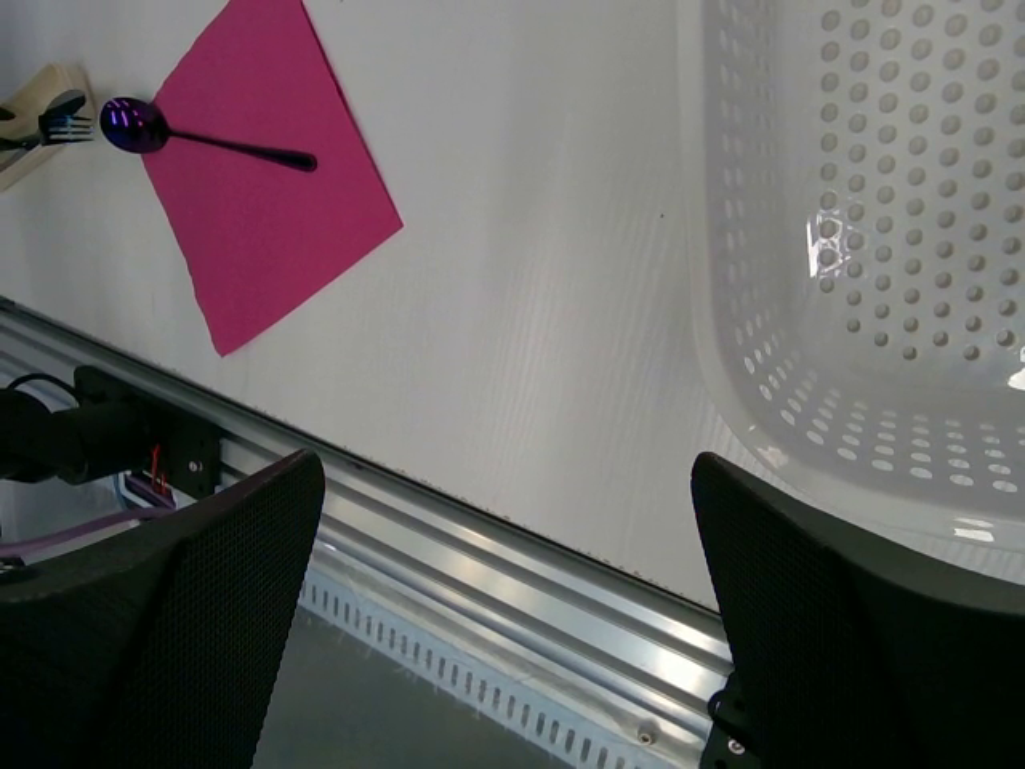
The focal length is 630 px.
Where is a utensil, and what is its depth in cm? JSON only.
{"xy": [133, 124], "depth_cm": 45.7}
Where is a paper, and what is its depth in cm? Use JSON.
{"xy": [265, 231], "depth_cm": 43.9}
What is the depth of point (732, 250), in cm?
23.0
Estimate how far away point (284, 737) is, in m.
0.54
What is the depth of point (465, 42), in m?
0.34
